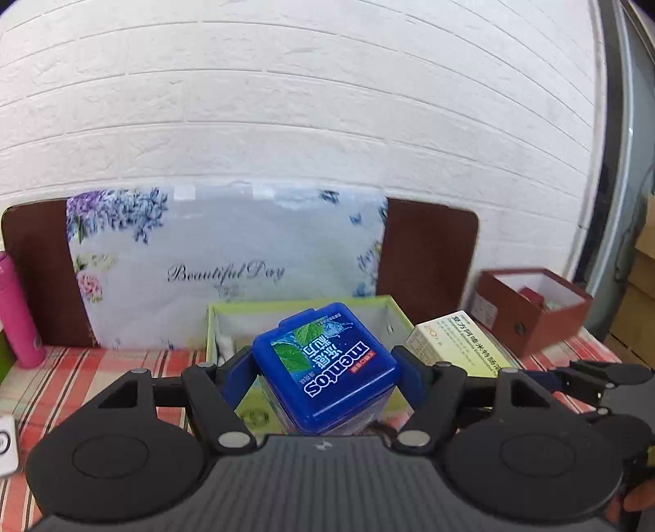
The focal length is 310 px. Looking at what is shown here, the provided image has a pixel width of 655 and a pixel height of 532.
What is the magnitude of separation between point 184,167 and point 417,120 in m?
0.361

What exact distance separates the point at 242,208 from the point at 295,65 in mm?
217

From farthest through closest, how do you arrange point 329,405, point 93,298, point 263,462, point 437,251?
point 437,251 → point 93,298 → point 329,405 → point 263,462

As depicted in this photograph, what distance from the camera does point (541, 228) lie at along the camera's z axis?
61.5cm

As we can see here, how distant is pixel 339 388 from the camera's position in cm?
11.7

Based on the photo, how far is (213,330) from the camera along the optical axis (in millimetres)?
381

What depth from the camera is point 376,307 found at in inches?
18.90

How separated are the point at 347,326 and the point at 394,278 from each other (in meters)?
0.390

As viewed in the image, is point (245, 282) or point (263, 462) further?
point (245, 282)

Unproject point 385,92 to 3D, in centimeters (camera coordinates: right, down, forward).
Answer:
(9.5, -28.0, 39.4)

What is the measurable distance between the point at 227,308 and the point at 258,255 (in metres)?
0.088

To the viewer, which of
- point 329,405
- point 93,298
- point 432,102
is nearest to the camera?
point 329,405

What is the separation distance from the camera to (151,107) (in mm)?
316

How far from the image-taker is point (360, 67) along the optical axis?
0.368 metres

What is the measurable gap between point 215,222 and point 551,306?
776 millimetres

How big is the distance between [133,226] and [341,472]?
416mm

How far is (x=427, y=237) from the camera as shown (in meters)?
0.498

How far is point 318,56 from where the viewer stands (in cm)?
34.7

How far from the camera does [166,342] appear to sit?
1.455 feet

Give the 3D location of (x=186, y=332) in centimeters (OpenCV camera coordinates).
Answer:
(-21.8, 8.9, 44.6)

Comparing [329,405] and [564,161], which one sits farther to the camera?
[564,161]

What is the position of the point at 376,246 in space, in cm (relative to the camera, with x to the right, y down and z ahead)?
(8.5, -4.8, 47.7)

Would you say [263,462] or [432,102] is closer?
[263,462]
